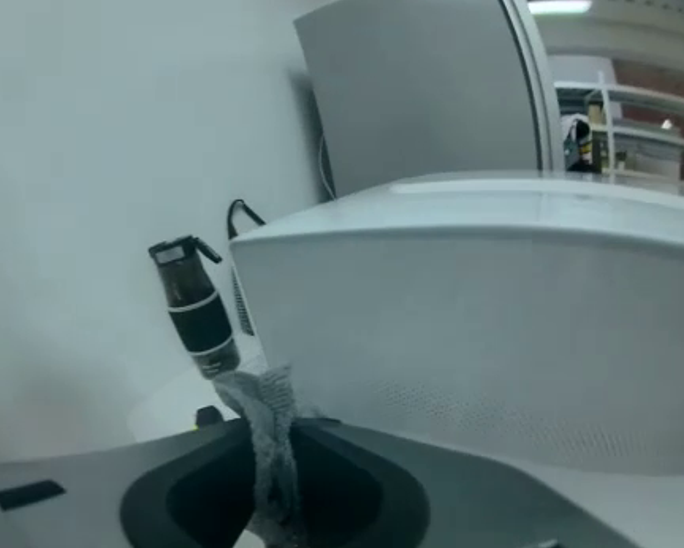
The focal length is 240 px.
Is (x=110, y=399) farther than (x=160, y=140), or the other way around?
(x=160, y=140)

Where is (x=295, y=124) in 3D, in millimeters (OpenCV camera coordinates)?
(-120, -453, 660)

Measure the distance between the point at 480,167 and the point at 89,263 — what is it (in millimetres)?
791

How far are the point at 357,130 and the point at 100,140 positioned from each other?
1.804 ft

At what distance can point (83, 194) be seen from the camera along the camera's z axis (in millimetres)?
225

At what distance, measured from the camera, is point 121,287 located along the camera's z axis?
0.281 metres

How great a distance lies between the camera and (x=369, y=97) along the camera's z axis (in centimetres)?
53.2

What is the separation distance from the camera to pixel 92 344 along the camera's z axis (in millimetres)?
233

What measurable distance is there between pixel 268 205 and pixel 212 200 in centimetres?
15.8

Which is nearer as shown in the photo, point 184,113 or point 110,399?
point 110,399

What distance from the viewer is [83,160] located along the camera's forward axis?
0.721 ft

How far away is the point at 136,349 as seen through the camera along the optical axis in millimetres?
297

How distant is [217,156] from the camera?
1.454 ft

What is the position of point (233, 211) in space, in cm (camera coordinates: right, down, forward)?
(-23.0, -14.2, 48.0)

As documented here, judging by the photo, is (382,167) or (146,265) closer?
(146,265)

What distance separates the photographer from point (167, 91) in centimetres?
33.2

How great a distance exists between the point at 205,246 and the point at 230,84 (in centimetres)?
44.4
